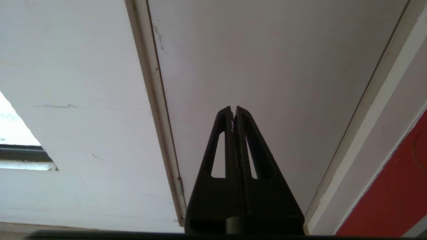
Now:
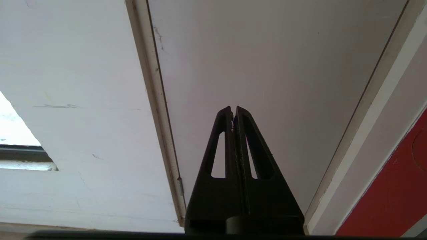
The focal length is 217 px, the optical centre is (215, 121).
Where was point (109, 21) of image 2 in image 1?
[108, 20]
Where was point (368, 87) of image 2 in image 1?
[369, 87]
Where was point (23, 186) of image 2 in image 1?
[23, 186]
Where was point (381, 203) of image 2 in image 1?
[382, 203]
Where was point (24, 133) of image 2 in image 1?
[24, 133]
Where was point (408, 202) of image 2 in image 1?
[409, 202]
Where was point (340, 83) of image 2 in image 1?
[340, 83]
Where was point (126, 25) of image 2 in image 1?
[126, 25]
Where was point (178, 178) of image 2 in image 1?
[178, 177]
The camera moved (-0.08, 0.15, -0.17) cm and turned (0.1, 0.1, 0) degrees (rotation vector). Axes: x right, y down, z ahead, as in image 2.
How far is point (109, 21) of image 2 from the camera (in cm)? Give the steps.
In image 1: (108, 20)
Lens distortion: small
Without the rotation = (108, 20) rotated by (-0.1, -0.1, 0) degrees = (108, 20)
Disparity in x = 108 - 109 = -1 px, too small to triangulate
Estimated depth ≈ 45.4 cm
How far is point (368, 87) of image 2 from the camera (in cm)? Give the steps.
In image 1: (369, 87)
Lens distortion: small
Without the rotation = (369, 87) rotated by (-0.1, -0.1, 0) degrees = (368, 87)
Disparity in x = 368 - 368 = 0 px, too small to triangulate
Estimated depth ≈ 53.2 cm
